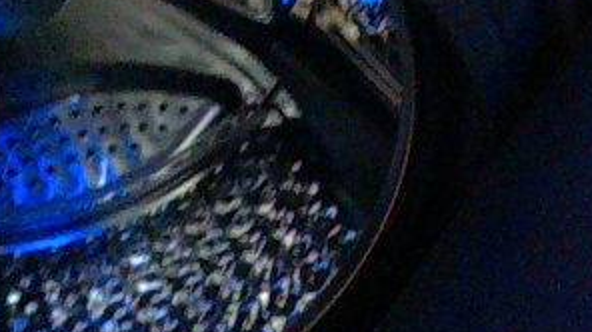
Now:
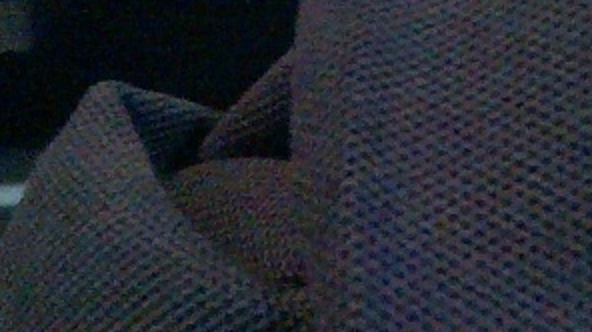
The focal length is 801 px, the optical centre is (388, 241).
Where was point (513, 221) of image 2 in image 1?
out of view
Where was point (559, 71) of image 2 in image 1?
out of view
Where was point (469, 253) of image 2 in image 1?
out of view
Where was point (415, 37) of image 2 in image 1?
out of view
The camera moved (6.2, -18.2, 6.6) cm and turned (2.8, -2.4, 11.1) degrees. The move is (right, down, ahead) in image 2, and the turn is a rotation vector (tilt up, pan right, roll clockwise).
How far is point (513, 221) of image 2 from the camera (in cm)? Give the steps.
In image 1: out of view, so can't triangulate
Estimated depth ≈ 5.8 cm
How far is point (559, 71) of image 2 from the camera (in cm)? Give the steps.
In image 1: out of view, so can't triangulate
Estimated depth ≈ 5.9 cm
